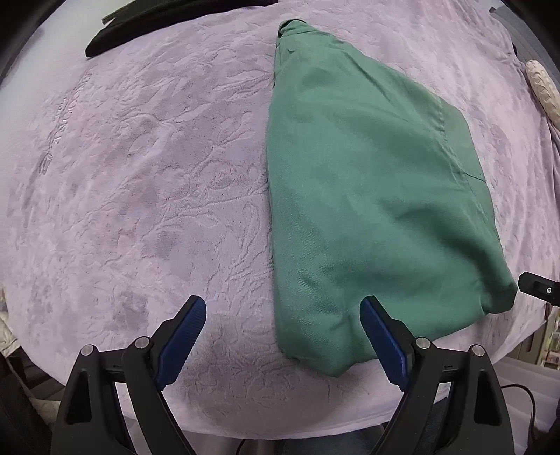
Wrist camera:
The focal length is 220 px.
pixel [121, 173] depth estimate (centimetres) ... 18.2
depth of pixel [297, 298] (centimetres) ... 13.1
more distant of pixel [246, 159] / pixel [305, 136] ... pixel [246, 159]
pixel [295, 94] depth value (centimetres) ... 14.9
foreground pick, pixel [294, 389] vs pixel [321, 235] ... pixel [321, 235]
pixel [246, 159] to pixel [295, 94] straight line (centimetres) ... 7.5
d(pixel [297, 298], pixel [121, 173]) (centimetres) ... 22.1
